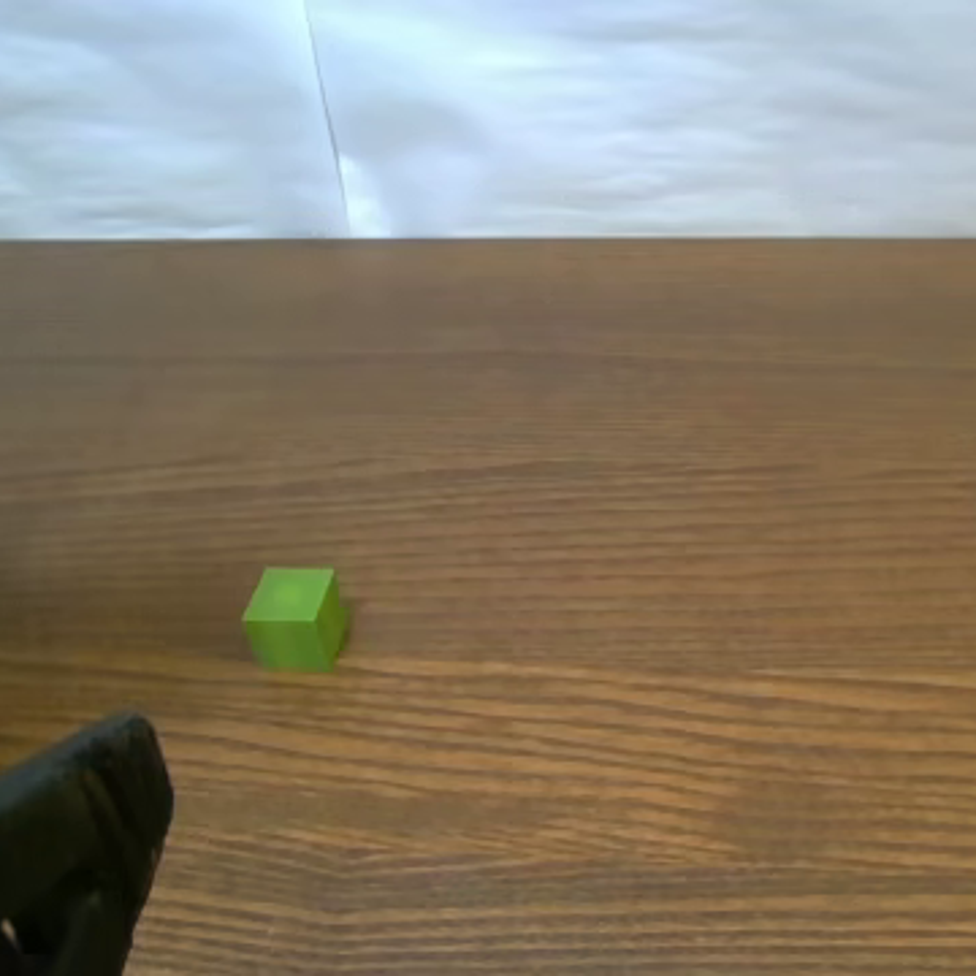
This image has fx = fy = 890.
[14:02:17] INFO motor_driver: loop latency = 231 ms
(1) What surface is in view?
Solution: A brown wood-grain surface
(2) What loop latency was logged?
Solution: 231 ms
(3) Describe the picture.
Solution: A small green cube sits on a brown wood-grain surface, with part of a black gripper at the lower left and a whitish backdrop behind.
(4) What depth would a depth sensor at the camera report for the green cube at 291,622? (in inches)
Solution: 12.4 in.
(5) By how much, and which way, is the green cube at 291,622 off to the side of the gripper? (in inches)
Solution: Left by 4.4 in.
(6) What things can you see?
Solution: A green cube and a black gripper part
